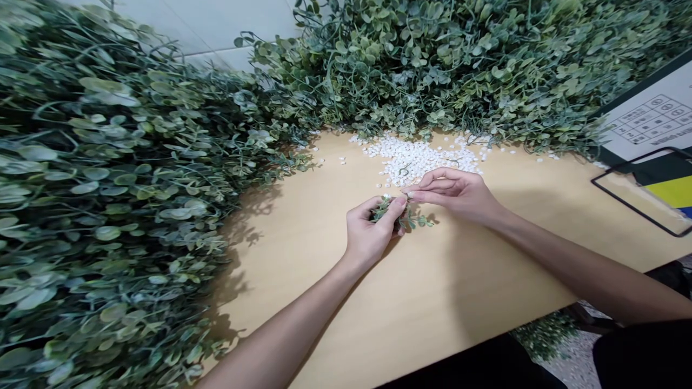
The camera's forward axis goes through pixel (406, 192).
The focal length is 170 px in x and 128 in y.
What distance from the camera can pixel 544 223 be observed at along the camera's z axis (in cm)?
27.9

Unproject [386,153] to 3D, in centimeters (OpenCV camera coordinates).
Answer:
(-3.9, -10.2, 34.5)

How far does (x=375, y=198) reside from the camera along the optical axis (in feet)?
0.770

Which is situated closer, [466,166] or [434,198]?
[434,198]

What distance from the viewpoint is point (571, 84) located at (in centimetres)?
24.5

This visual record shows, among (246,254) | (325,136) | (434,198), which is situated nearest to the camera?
(434,198)

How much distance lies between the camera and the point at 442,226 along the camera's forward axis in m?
0.274

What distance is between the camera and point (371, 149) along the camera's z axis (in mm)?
352

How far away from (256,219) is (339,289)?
0.714 feet

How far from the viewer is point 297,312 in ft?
0.612

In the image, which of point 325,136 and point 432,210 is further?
point 325,136

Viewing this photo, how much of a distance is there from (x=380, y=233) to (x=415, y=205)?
107 mm

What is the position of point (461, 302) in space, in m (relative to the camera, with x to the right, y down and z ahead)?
(0.072, 0.186, 0.225)

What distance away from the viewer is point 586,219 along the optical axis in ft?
0.924

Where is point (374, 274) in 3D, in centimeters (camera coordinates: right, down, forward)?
(-4.3, 14.9, 24.0)

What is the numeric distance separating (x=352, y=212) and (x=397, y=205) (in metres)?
0.059

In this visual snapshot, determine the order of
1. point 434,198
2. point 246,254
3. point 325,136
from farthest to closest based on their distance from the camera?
point 325,136 → point 246,254 → point 434,198

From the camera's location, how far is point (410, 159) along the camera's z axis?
33.4 cm

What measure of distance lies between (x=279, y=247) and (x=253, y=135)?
235 millimetres

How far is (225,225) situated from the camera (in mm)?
290

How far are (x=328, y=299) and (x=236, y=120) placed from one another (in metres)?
0.395

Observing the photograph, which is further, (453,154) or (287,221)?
(453,154)

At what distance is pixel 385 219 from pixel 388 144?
22.7 cm
